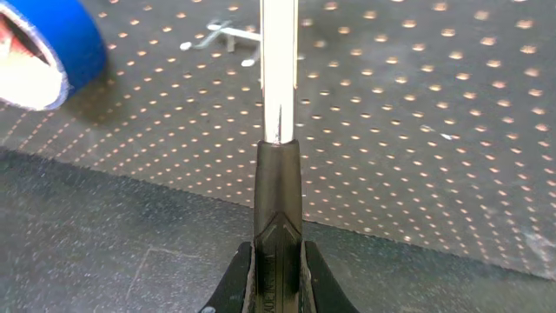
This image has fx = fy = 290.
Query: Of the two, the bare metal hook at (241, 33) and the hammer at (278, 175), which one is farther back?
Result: The bare metal hook
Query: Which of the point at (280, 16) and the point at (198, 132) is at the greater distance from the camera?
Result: The point at (198, 132)
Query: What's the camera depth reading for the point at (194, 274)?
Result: Around 32.6 cm
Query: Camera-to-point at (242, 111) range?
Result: Around 26.0 cm
